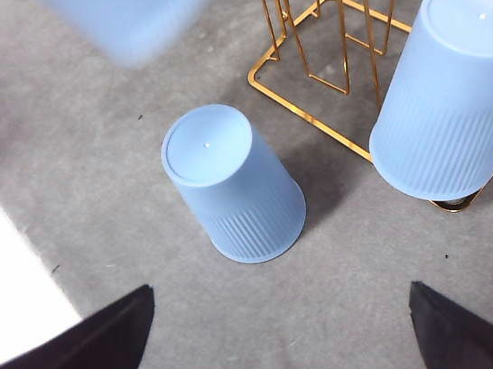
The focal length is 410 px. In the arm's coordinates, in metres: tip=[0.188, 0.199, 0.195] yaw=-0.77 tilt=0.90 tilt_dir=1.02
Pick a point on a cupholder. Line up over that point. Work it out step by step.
Cupholder: at (296, 105)
Going straight down, the gripper lands at: (348, 366)
Offset right in the picture: about -0.029 m
Offset up in the picture: about 0.215 m
Picture right, in the arm's axes = (cos(yaw), sin(yaw)) = (cos(-0.77), sin(-0.77)) = (0.718, -0.696)
Picture up, in the arm's axes = (-sin(yaw), cos(yaw)) = (0.696, 0.718)
Move = offset right * picture right + offset up * picture up = -0.029 * (0.718, -0.696) + 0.215 * (0.696, 0.718) = (0.129, 0.175) m
Target = tip + move = (0.188, 0.199) + (0.129, 0.175) = (0.317, 0.374) m
Distance to move = sqrt(0.129^2 + 0.175^2) = 0.217 m
Lined up before moving (within 0.02 m)? 0.217 >= 0.02, so no
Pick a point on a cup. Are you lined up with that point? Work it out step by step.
Cup: at (230, 181)
Going straight down, the gripper lands at: (348, 366)
Offset right in the picture: about -0.047 m
Offset up in the picture: about 0.084 m
Picture right, in the arm's axes = (cos(yaw), sin(yaw)) = (cos(-0.77), sin(-0.77)) = (0.718, -0.696)
Picture up, in the arm's axes = (-sin(yaw), cos(yaw)) = (0.696, 0.718)
Move = offset right * picture right + offset up * picture up = -0.047 * (0.718, -0.696) + 0.084 * (0.696, 0.718) = (0.025, 0.093) m
Target = tip + move = (0.188, 0.199) + (0.025, 0.093) = (0.213, 0.292) m
Distance to move = sqrt(0.025^2 + 0.093^2) = 0.096 m
Lined up (within 0.02 m)? 0.096 >= 0.02, so no
